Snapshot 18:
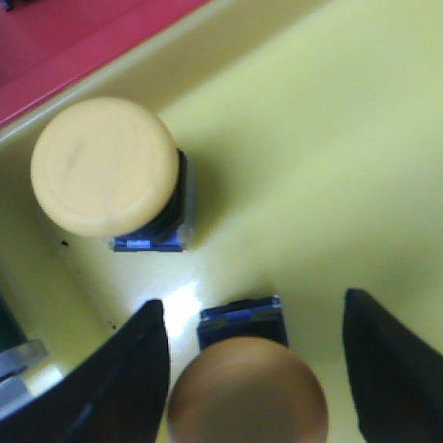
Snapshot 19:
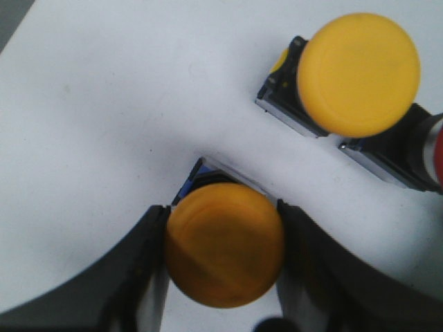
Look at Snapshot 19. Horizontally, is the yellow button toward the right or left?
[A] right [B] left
[A] right
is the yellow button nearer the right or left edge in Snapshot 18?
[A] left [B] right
[A] left
